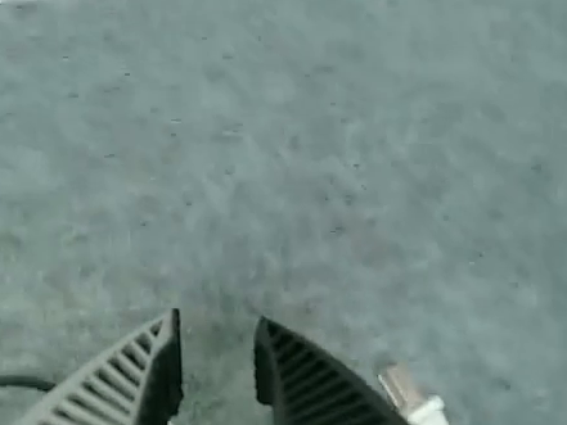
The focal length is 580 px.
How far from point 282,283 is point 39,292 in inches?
3.93

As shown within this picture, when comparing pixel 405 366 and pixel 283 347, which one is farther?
pixel 405 366

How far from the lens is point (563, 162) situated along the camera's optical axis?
1.107 feet

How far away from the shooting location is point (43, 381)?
0.202m

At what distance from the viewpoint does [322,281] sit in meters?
0.255

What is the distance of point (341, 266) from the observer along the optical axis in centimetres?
26.2

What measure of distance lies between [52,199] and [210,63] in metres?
0.132

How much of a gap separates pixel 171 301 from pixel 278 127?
0.399 feet

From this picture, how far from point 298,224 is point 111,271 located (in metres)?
0.089

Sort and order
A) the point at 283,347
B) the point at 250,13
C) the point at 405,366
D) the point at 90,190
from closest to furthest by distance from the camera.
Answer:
the point at 283,347 → the point at 405,366 → the point at 90,190 → the point at 250,13

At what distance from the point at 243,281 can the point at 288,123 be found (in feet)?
0.349

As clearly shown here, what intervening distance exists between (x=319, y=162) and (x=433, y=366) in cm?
11.7

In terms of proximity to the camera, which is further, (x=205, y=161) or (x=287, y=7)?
(x=287, y=7)

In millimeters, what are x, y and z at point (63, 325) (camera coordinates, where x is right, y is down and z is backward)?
(-85, 44, -218)

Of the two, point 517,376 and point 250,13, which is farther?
point 250,13

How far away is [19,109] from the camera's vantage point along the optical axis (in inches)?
11.28

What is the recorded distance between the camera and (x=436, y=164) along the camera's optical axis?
1.042ft

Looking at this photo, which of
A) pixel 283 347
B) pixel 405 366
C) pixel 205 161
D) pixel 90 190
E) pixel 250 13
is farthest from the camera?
pixel 250 13

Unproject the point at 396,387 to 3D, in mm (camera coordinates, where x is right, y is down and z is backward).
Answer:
(44, 68, -228)

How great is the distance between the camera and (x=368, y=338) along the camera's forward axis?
0.241 metres

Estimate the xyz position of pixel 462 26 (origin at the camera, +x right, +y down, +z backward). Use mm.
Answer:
(122, -128, -414)

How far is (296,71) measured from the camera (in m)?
0.349

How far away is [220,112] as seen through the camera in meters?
0.313
